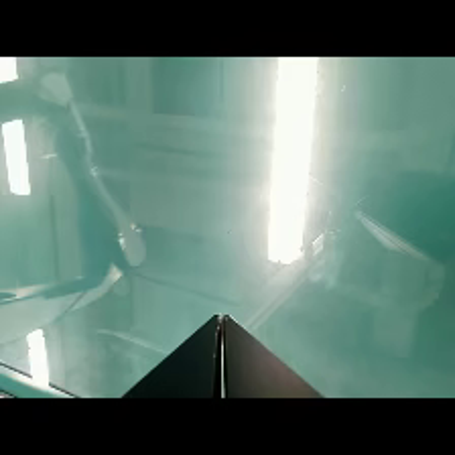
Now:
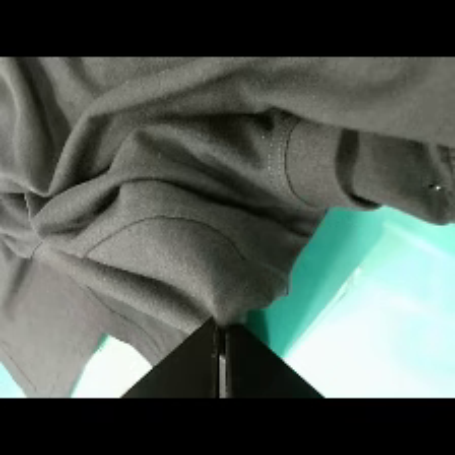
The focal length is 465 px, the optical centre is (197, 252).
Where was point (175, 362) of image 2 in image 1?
on the gripper
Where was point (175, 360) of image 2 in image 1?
on the gripper
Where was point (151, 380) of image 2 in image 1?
on the gripper
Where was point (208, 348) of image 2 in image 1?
on the gripper
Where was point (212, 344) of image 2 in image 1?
on the gripper
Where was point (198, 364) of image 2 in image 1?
on the gripper
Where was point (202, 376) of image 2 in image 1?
on the gripper
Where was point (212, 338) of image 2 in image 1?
on the gripper
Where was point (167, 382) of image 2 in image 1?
on the gripper
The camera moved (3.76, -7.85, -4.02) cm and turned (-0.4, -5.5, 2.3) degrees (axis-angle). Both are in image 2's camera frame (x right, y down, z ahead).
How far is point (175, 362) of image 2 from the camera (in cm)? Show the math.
Match in image 1: it moves with the camera, so can't triangulate
Estimated depth ≈ 12.2 cm
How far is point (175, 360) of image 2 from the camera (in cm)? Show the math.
Match in image 1: it moves with the camera, so can't triangulate
Estimated depth ≈ 12.3 cm
